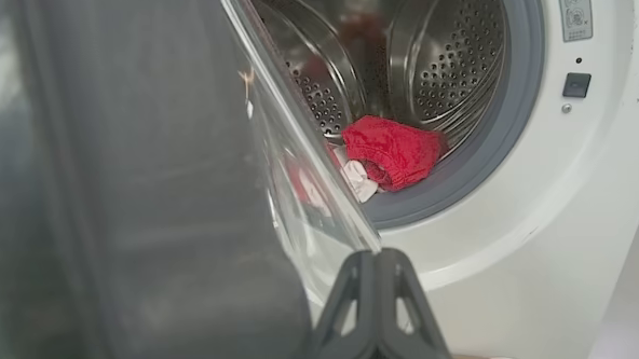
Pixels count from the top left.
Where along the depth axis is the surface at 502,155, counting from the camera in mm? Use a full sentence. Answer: The surface at 502,155 has a depth from the camera of 479 millimeters.
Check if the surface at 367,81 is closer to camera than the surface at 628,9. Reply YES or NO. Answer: NO
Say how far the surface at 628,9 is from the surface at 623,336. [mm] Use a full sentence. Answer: In the real scene, the surface at 628,9 and the surface at 623,336 are separated by 586 millimeters, point to point.
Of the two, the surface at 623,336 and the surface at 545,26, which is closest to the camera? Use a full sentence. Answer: Of the surface at 623,336 and the surface at 545,26, the one in front from the camera's view is the surface at 545,26.
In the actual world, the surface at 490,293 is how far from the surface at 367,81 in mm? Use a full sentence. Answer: The distance separating the surface at 490,293 and the surface at 367,81 is roughly 400 millimeters.
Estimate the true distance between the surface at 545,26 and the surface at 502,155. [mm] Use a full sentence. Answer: The segment joining the surface at 545,26 and the surface at 502,155 has a length of 123 millimeters.
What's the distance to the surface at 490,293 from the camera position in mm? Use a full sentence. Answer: From the lens, the surface at 490,293 is about 545 millimeters away.
